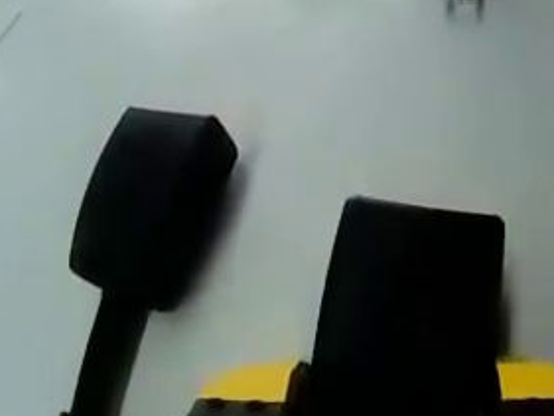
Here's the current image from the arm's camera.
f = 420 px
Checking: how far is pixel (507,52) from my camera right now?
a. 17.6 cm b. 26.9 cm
a

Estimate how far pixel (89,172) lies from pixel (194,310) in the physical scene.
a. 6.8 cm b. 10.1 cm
b

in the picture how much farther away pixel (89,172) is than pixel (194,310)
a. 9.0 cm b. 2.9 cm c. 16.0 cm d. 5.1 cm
d

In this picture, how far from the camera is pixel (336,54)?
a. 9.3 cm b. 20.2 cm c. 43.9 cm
b

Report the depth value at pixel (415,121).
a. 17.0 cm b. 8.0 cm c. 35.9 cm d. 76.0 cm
a

